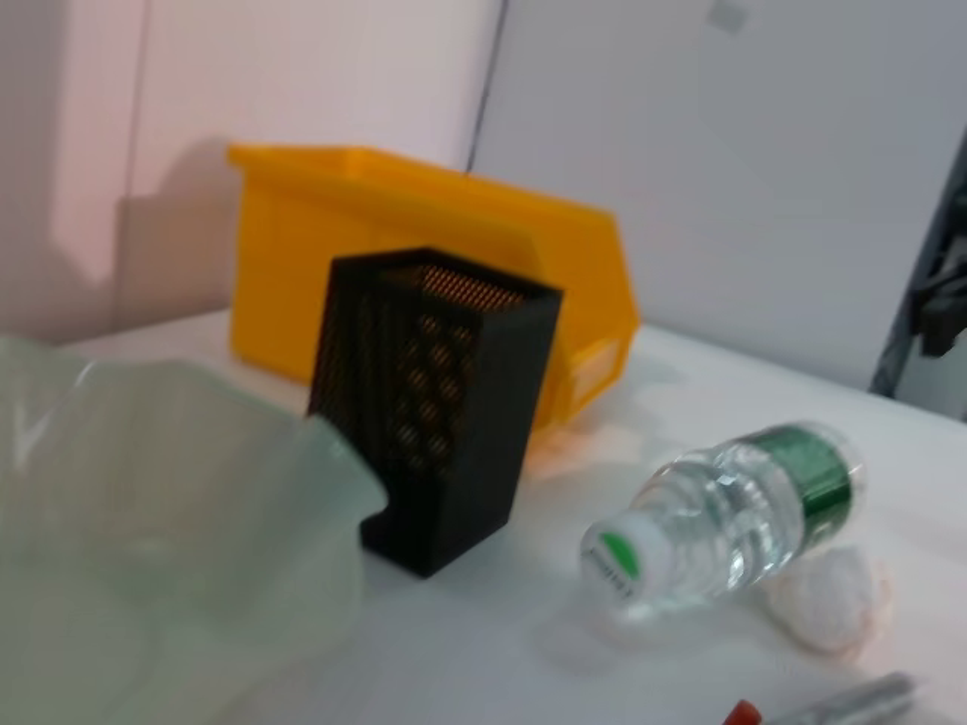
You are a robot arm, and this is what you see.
[request] How wide is the paper ball, for grasping purposes?
[reply] about 4 cm
[request] Report the point-to-point distance between the paper ball seen at (830, 594) and the pen holder seen at (440, 410).
[reply] about 17 cm
